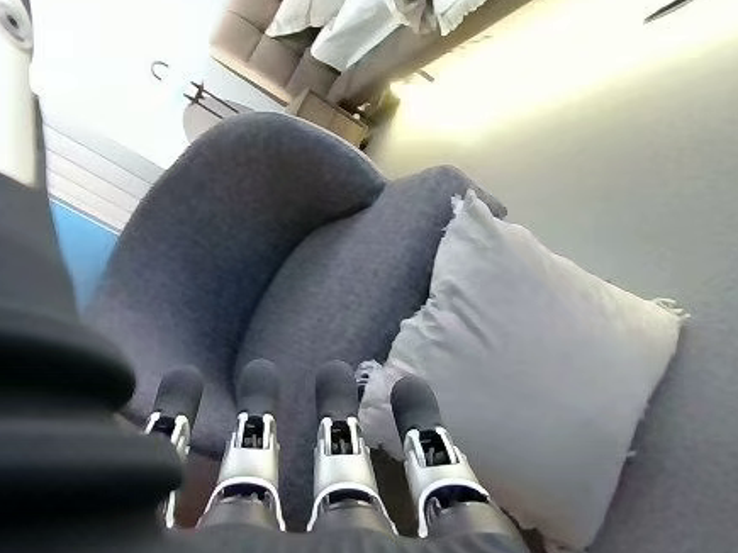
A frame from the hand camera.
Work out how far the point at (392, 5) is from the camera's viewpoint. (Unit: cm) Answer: About 161.5cm
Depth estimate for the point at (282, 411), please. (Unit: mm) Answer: About 851mm
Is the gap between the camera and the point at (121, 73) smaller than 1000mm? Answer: Nope
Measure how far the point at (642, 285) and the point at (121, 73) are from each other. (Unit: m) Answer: About 2.043m
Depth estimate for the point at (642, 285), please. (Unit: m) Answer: About 0.944m
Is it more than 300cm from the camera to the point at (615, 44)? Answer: Nope
